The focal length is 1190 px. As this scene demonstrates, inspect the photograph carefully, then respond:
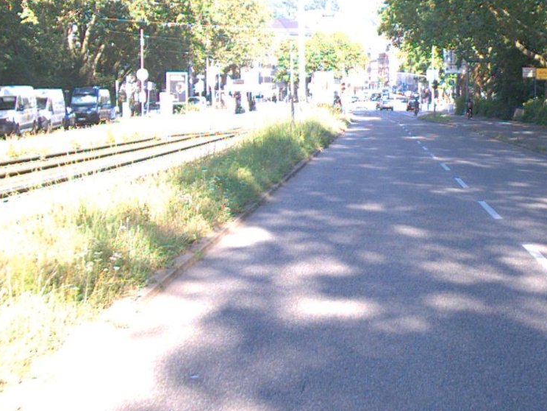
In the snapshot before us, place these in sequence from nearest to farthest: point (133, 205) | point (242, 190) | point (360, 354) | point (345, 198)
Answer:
point (360, 354) < point (133, 205) < point (242, 190) < point (345, 198)

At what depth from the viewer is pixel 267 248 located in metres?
12.6

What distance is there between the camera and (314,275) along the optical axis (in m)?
10.5

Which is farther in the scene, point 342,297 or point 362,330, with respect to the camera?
point 342,297

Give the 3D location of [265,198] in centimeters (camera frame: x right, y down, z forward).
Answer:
(-11, -10, 1813)

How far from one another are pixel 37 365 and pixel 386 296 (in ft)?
11.4

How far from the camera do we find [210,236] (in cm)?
1321

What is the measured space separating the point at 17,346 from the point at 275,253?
217 inches

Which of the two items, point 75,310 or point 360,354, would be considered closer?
point 360,354

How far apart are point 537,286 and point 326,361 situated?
3.28 m

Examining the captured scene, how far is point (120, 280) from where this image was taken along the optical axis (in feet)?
30.1

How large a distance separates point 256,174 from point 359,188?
238 cm

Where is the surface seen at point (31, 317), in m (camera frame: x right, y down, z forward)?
(-1.46, 0.64, 7.52)

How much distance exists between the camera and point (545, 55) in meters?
70.2

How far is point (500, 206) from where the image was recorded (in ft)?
56.3

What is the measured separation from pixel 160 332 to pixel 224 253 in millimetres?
4107

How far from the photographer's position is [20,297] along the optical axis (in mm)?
8162

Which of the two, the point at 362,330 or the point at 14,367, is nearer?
the point at 14,367

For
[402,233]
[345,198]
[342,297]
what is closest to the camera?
[342,297]

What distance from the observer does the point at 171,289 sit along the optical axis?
32.6 ft

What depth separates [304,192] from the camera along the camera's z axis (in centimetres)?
2019

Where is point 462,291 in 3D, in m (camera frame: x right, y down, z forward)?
(1.53, 0.67, 9.61)

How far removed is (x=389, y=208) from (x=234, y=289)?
734cm
